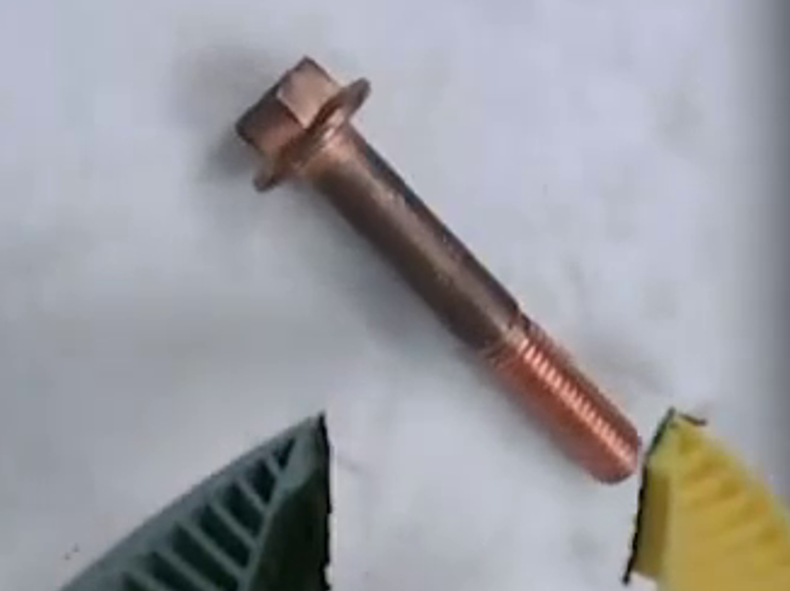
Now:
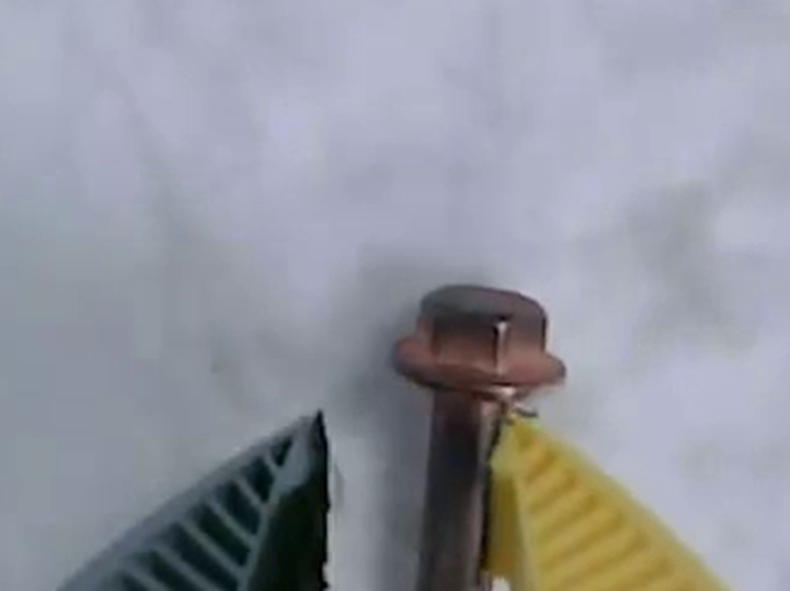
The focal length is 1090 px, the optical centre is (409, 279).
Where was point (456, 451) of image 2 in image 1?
moved
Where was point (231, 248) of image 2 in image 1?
out of view
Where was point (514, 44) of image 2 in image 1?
out of view
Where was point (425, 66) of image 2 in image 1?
out of view
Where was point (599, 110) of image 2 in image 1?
out of view
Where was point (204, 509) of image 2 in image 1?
on the gripper
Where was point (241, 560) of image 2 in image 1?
on the gripper
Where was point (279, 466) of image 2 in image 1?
on the gripper
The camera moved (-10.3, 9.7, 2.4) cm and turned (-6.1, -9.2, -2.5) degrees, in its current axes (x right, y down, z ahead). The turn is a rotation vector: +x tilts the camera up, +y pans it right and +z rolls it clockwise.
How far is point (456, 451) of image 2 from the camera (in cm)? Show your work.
In image 1: it moved, so can't triangulate
Depth ~ 12.9 cm
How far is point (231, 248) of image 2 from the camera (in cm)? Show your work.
In image 1: out of view, so can't triangulate
Depth ~ 14.2 cm
